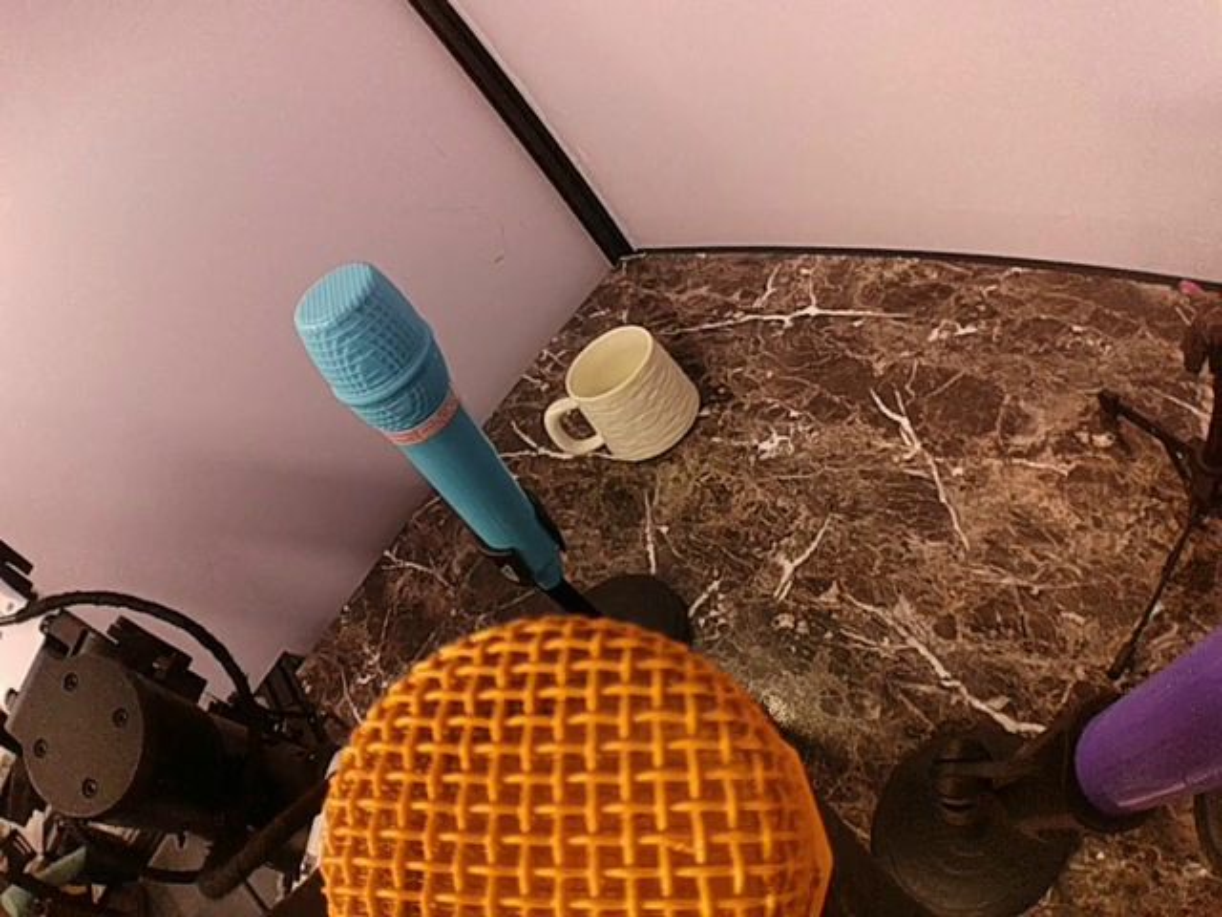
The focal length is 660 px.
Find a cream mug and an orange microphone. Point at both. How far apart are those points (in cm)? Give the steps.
Cream mug: pixel (638, 402), depth: about 55.2 cm
Orange microphone: pixel (562, 765), depth: about 6.3 cm
Gap in the image plane: about 9.0 cm
Depth gap = 55.2 - 6.3 = 48.9 cm
Distance = sqrt(gap in the image plane^2 + depth gap^2) = sqrt(9.0^2 + 48.9^2) = 49.7 cm
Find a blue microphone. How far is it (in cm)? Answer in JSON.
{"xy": [371, 344], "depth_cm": 21.7}
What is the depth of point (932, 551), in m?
0.387
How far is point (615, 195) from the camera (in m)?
0.845
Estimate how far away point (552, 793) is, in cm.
6.1
